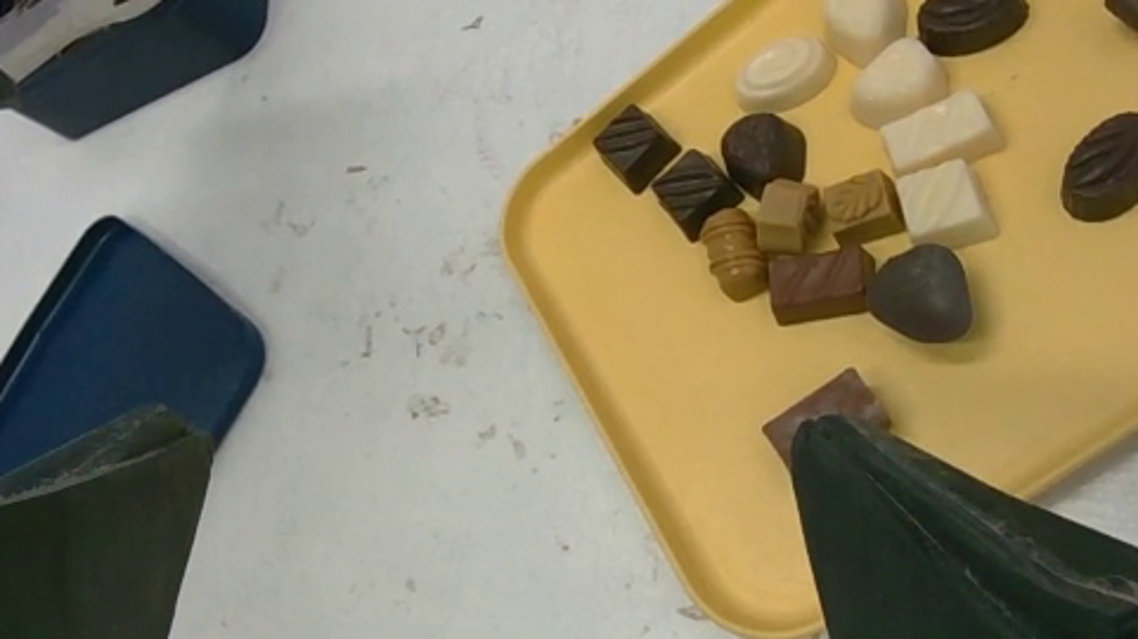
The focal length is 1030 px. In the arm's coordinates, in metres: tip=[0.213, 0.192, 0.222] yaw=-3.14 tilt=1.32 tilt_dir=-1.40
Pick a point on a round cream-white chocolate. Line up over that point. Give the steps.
Round cream-white chocolate: at (784, 76)
Where the gripper would land: (875, 589)
Gap right in the picture ≈ -0.006 m
Gap up in the picture ≈ 0.186 m
Picture right, in the arm's axes = (cos(yaw), sin(yaw)) = (cos(-3.14), sin(-3.14)) = (-1.000, -0.002)
Picture up, in the arm's axes = (-sin(yaw), cos(yaw)) = (0.002, -1.000)
Move = gap right × picture right + gap up × picture up = -0.006 × (-1.000, -0.002) + 0.186 × (0.002, -1.000) = (0.006, -0.186) m
Goal = tip + move = (0.213, 0.192) + (0.006, -0.186) = (0.219, 0.006) m
Length of the move = √(0.006² + (-0.186)²) = 0.186 m
Lined up to begin with (within 0.02 m)? 0.186 ≥ 0.02, so no
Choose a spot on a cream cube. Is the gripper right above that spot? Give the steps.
Cream cube: at (945, 207)
Where the gripper would land: (875, 589)
Gap right in the picture ≈ 0.042 m
Gap up in the picture ≈ 0.116 m
Picture right, in the arm's axes = (cos(yaw), sin(yaw)) = (cos(-3.14), sin(-3.14)) = (-1.000, -0.002)
Picture up, in the arm's axes = (-sin(yaw), cos(yaw)) = (0.002, -1.000)
Move = gap right × picture right + gap up × picture up = 0.042 × (-1.000, -0.002) + 0.116 × (0.002, -1.000) = (-0.042, -0.116) m
Goal = tip + move = (0.213, 0.192) + (-0.042, -0.116) = (0.171, 0.076) m
Length of the move = √((-0.042)² + (-0.116)²) = 0.123 m
Lined up (within 0.02 m)? 0.123 ≥ 0.02, so no
